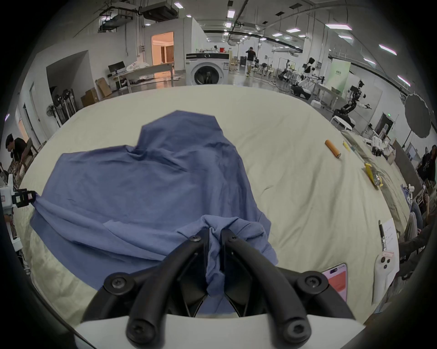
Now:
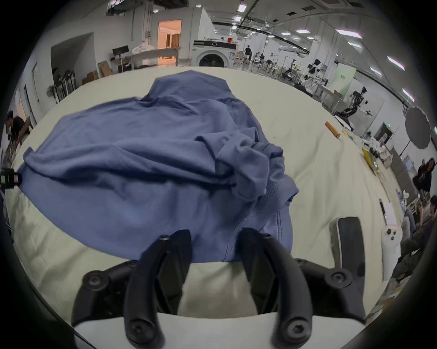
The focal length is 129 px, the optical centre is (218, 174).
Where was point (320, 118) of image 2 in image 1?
[319, 136]
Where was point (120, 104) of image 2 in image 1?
[112, 153]
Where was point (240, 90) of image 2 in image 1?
[233, 119]
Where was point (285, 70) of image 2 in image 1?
[280, 72]
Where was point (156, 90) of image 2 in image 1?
[144, 141]
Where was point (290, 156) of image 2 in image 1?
[281, 213]
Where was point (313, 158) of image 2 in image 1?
[307, 205]
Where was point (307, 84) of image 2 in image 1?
[304, 84]
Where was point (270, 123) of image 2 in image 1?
[263, 168]
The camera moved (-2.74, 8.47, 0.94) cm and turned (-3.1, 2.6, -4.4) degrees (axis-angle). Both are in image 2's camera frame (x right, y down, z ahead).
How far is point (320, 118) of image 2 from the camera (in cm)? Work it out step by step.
In image 1: (319, 136)
Lens distortion: too large to triangulate
Depth by eye ~ 36.6 cm
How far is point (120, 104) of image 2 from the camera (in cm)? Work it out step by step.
In image 1: (112, 153)
Lens distortion: too large to triangulate
Depth by eye ~ 22.1 cm
